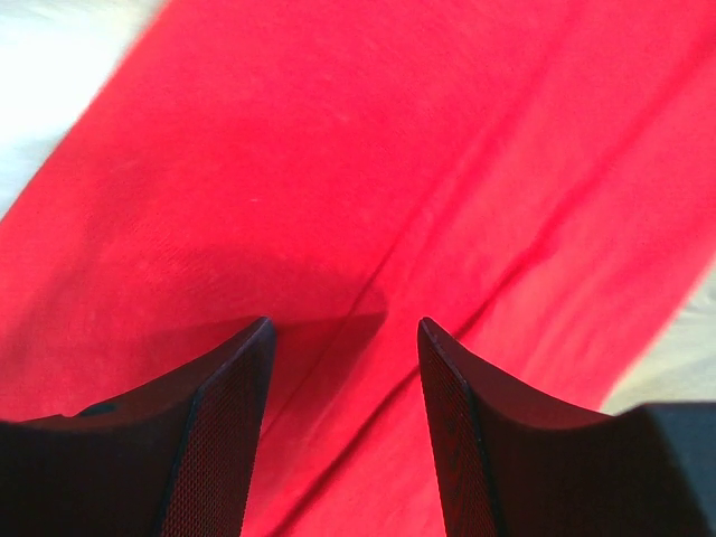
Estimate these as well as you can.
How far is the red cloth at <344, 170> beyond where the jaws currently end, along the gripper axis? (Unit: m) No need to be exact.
0.04
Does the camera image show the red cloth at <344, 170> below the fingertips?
no
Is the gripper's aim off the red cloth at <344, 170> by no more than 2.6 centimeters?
no
